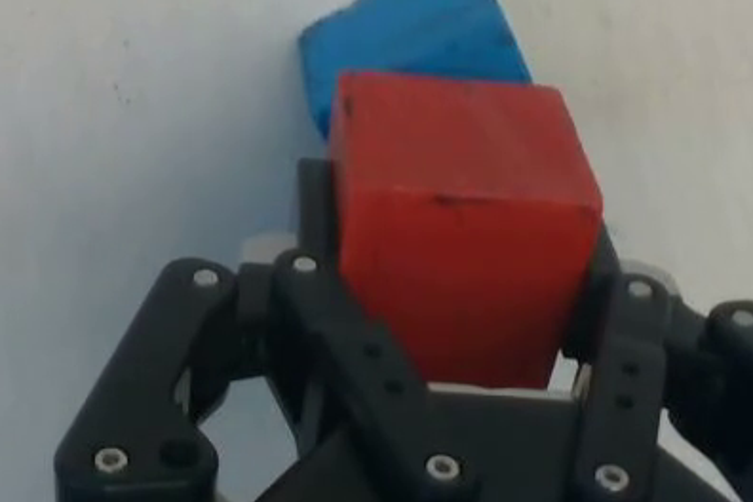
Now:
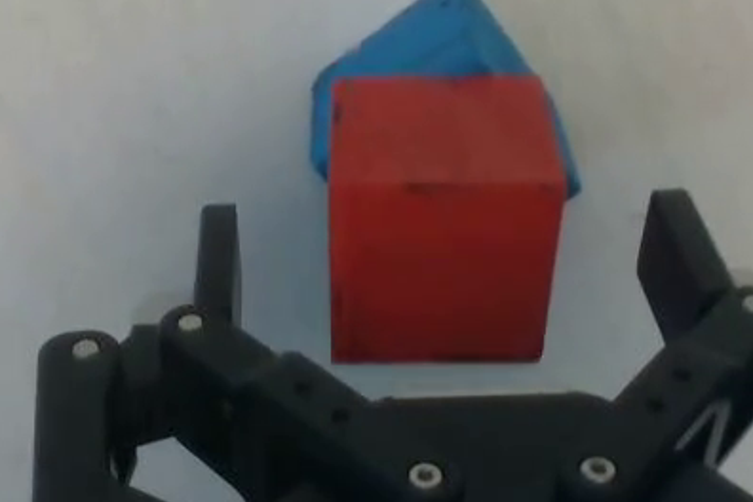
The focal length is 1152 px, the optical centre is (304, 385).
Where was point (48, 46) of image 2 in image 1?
out of view
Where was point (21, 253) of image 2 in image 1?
out of view
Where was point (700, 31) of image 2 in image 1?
[680, 37]
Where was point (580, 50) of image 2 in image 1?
[567, 40]
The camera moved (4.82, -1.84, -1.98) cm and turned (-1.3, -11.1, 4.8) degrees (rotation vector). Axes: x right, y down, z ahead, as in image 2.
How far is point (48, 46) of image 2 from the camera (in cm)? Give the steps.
In image 1: out of view, so can't triangulate
Estimated depth: about 32.3 cm
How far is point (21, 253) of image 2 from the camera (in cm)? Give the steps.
In image 1: out of view, so can't triangulate
Estimated depth: about 36.8 cm
